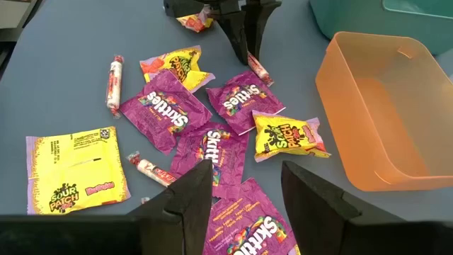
Centring the yellow packet at (74, 169) horizontally in the frame: does it need to travel right or left?
right
To reach where the orange bin at (384, 85) sits, must the yellow packet at (74, 169) move closer to the camera or farther from the camera?
farther
To widen the gripper's gap from the orange bin at (384, 85), is a move to the left or to the right needed?
left
